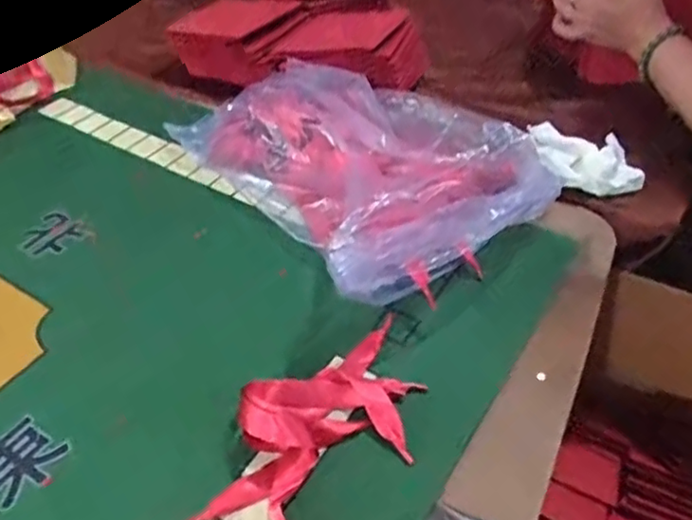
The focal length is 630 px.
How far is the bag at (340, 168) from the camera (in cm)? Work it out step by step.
Opposite edges: (166, 125), (559, 193)
True size ≈ 40.2 cm
Apparent size = √((559 − 166)² + (193 − 125)²) = 399 px
Depth = focal length × true size ÷ apparent size = 630 × 40.2 ÷ 399 = 63.5 cm
